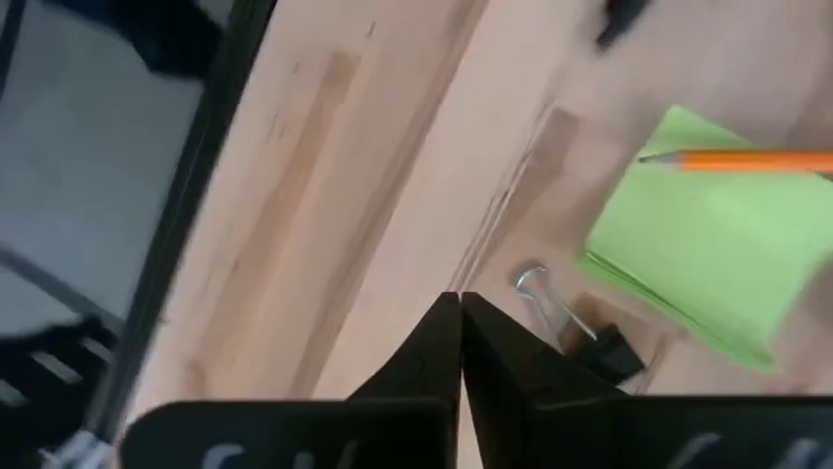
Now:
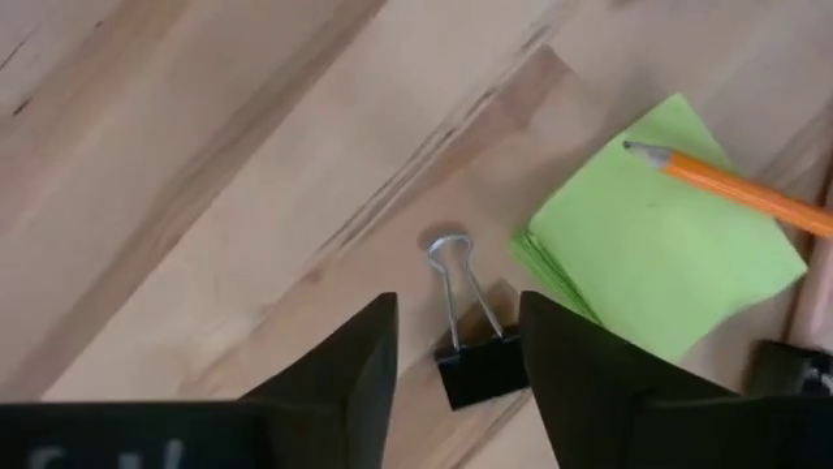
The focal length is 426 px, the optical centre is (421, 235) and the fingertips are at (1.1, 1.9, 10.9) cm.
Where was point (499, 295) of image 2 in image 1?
[585, 306]
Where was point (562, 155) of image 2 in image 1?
[598, 183]
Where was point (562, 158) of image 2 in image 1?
[599, 185]
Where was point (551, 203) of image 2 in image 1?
[600, 223]
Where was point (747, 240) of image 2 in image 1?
[799, 202]
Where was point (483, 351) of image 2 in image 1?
[587, 355]
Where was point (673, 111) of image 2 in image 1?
[677, 120]
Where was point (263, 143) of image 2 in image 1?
[380, 242]
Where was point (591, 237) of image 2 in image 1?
[645, 240]
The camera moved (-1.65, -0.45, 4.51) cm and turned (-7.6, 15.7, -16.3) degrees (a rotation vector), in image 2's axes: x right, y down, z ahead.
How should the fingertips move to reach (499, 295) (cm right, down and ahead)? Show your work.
Match in image 1: (585, 306)
Lens distortion: small
With the camera's turn undone = (585, 306) rotated by (7.6, -15.7, 16.3) degrees = (444, 271)
Shift in x = 444 − 499 = -55 px
Pixels from centre = 444 − 421 = 23 px
Depth = (focal length × move right − pixels from centre × move ahead) / shift = (426 × (-1.65) − 23 × 4.51) / (-55) = (-702.9 − 103.73) / (-55) = -806.63 / (-55) = 14.7 cm
Right of the camera = (x − centre x) × depth / focal length = (499 − 421) × 14.7 / 426 = 2.7 cm
Down from the camera = (y − centre y) × depth / focal length = (295 − 235) × 14.7 / 426 = 2.1 cm
Offset = (right, down, depth) − fingertips = (2.7, 2.1, 14.7) − (1.1, 1.9, 10.9) = (1.6, 0.2, 3.8) cm
Between the fingers? no
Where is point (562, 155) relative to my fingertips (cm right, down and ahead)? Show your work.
Match in image 1: (598, 183)
Lens distortion: small
With the camera's turn undone = (598, 183) rotated by (7.6, -15.7, 16.3) degrees = (490, 164)
Shift in x = 490 − 562 = -72 px
Pixels from centre = 490 − 421 = 69 px
Depth = (focal length × move right − pixels from centre × move ahead) / shift = (426 × (-1.65) − 69 × 4.51) / (-72) = (-702.9 − 311.19) / (-72) = -1014.09 / (-72) = 14.1 cm
Right of the camera = (x − centre x) × depth / focal length = (562 − 421) × 14.1 / 426 = 4.7 cm
Down from the camera = (y − centre y) × depth / focal length = (155 − 235) × 14.1 / 426 = -2.6 cm
Offset = (right, down, depth) − fingertips = (4.7, -2.6, 14.1) − (1.1, 1.9, 10.9) = (3.6, -4.5, 3.2) cm
Between the fingers? no
